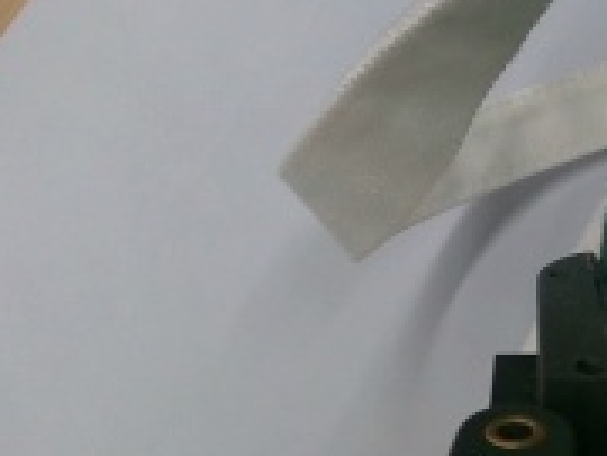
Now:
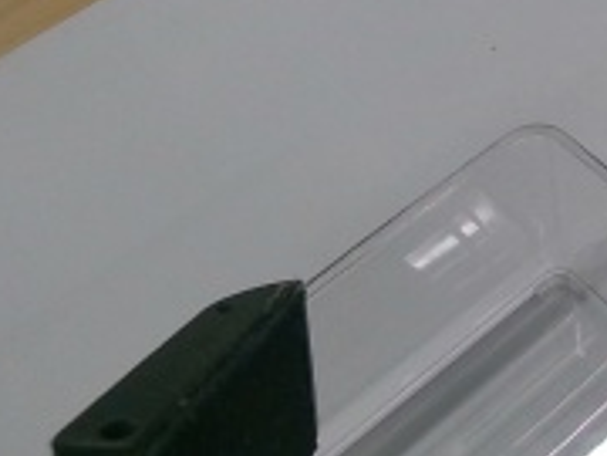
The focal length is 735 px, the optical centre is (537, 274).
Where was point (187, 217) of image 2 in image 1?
out of view
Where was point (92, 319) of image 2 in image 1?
out of view
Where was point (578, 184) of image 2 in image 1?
out of view
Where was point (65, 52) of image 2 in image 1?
out of view
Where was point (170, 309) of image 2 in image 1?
out of view
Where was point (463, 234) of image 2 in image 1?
out of view
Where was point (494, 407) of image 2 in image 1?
out of view
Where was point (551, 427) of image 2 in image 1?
out of view
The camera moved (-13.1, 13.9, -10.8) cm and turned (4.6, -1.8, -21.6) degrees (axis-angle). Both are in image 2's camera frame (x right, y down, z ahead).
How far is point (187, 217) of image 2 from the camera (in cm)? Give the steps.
In image 1: out of view, so can't triangulate
Estimated depth ~ 29.1 cm
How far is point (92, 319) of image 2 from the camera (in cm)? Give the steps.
In image 1: out of view, so can't triangulate
Estimated depth ~ 27.3 cm
